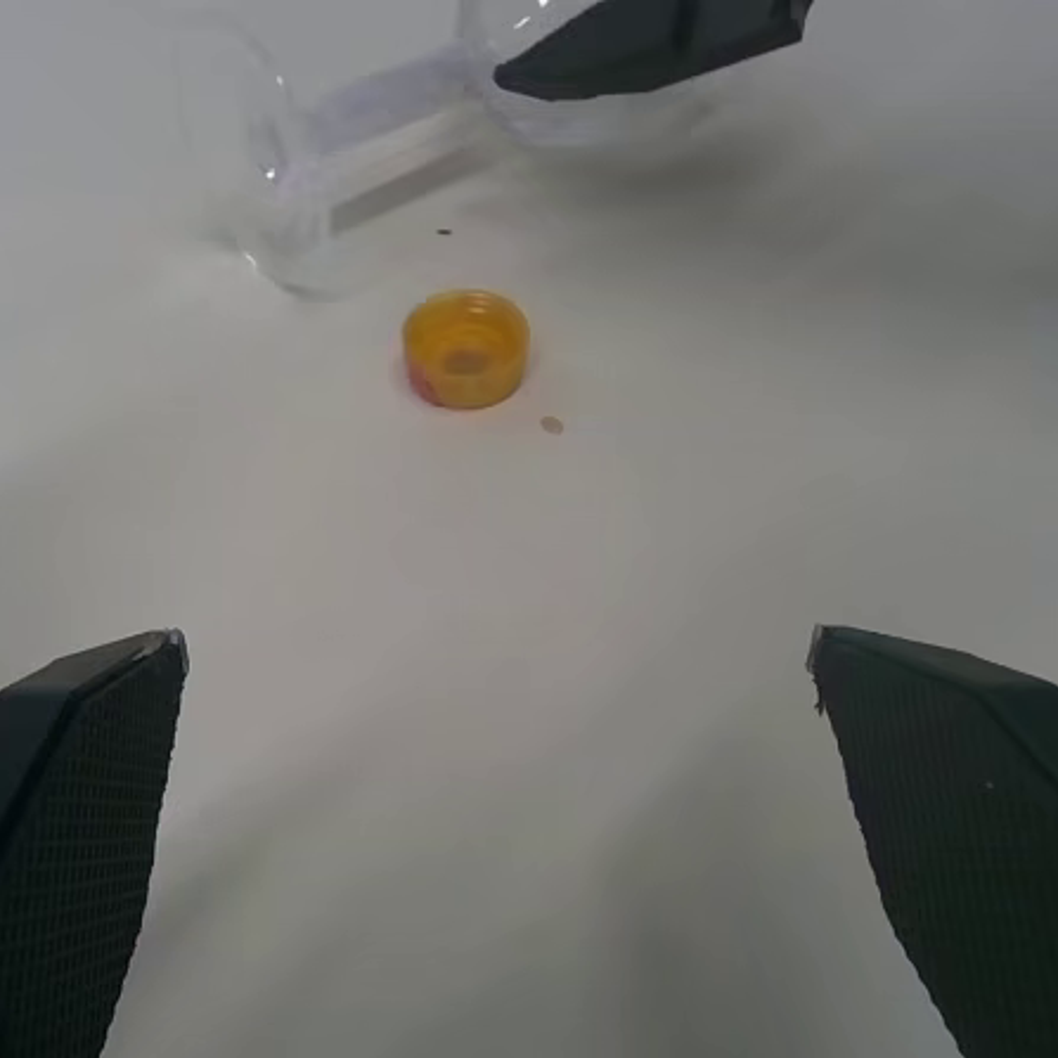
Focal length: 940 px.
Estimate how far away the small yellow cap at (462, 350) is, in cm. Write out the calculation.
Actual size ≈ 2.8 cm
Edges: (405, 350), (526, 350)
Size in the image = 526 − 405 = 121 px
Depth = focal length × actual size / size in the image = 940 × 2.8 / 121 = 21.8 cm
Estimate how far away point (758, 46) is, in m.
0.20
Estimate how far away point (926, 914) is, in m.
0.08
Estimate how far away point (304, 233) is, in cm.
26.3
